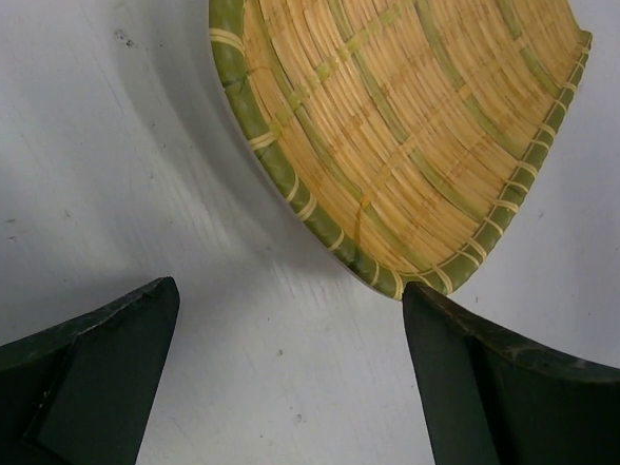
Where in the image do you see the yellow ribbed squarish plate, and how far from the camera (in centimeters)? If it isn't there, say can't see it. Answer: (394,120), 19 centimetres
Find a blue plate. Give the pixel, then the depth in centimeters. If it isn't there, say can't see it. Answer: can't see it
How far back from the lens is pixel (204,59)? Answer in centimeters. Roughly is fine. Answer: 15 centimetres.
